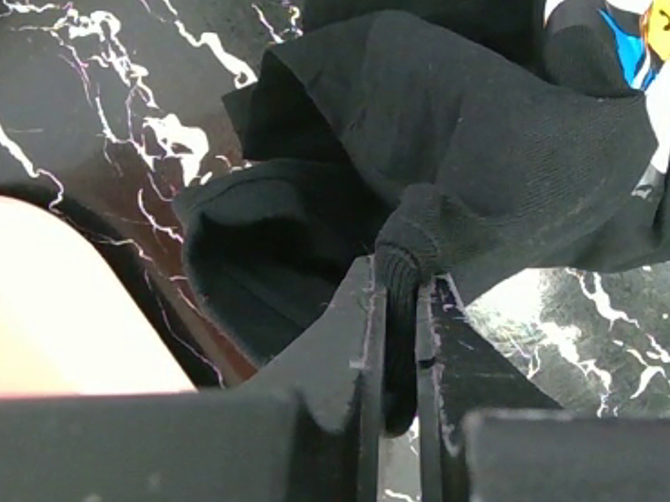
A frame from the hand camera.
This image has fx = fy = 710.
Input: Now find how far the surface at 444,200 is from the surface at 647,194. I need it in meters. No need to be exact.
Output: Straight-line distance, the surface at 647,194 to the surface at 444,200: 0.22 meters.
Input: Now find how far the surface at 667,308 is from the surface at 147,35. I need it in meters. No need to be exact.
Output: Straight-line distance, the surface at 147,35 to the surface at 667,308: 0.32 meters.
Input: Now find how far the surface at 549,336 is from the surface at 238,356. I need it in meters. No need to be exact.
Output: Straight-line distance, the surface at 238,356 to the surface at 549,336: 0.19 meters.
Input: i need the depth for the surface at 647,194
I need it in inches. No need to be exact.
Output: The surface at 647,194 is at a depth of 13 inches.
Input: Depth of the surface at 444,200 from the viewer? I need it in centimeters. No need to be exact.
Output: The estimated depth of the surface at 444,200 from the camera is 14 centimeters.
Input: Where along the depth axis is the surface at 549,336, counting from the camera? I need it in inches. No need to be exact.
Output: The surface at 549,336 sits 16 inches from the camera.
